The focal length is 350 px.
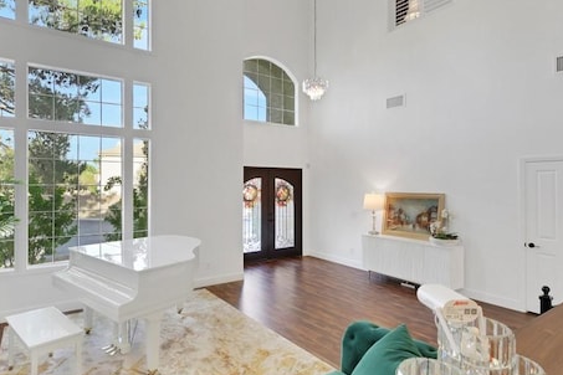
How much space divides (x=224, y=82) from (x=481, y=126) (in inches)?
156

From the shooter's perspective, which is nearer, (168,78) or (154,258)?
(154,258)

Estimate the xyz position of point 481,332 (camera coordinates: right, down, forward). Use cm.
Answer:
(47, 34, 88)

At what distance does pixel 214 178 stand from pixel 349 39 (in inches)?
160

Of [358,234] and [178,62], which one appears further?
[358,234]

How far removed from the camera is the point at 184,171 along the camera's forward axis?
534 cm

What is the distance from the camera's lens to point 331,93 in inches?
297

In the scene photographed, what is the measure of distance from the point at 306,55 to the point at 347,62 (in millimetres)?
1270

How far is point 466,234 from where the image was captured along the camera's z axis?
539 centimetres

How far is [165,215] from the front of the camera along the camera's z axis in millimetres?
5160

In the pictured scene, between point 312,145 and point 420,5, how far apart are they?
135 inches

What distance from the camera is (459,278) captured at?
5.36 meters

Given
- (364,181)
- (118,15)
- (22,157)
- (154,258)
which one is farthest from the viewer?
(364,181)

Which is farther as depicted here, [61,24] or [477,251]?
[477,251]

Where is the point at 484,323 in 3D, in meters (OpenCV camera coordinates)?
(0.49, 0.33, 0.90)

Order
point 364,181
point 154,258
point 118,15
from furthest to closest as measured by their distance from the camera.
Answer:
1. point 364,181
2. point 118,15
3. point 154,258

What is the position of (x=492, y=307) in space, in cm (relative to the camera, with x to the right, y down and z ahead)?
(283, 161, 499)

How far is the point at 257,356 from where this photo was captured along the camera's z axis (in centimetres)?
340

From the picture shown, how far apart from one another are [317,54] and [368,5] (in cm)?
153

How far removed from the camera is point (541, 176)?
4636mm

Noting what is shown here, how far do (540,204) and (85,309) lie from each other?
558 cm

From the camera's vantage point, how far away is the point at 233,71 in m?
5.86

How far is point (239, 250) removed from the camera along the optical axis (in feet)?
19.6
